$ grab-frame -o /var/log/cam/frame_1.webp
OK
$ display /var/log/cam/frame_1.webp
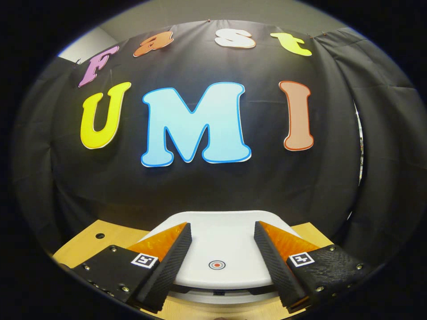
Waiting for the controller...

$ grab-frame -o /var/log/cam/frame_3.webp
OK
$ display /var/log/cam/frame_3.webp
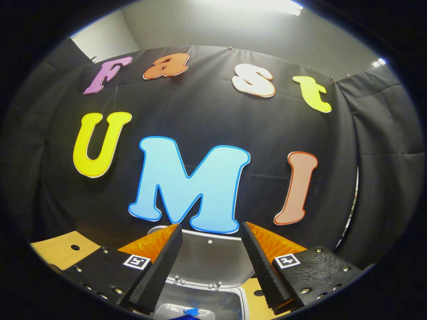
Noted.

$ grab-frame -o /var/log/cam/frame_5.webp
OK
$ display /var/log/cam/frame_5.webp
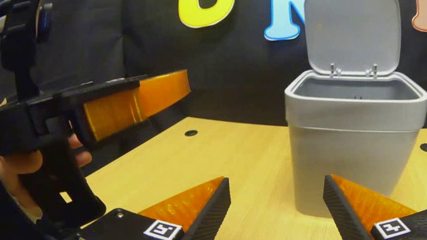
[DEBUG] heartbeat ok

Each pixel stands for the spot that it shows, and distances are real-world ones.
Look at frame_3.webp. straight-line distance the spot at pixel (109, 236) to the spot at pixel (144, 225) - 9.3 in
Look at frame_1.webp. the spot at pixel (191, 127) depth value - 16.0 in
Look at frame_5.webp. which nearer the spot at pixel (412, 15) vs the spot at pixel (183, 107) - The spot at pixel (412, 15)
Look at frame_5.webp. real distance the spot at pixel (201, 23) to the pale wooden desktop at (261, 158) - 22.8 in
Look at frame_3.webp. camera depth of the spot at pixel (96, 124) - 16.6 in
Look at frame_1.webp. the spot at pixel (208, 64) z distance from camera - 16.0 in
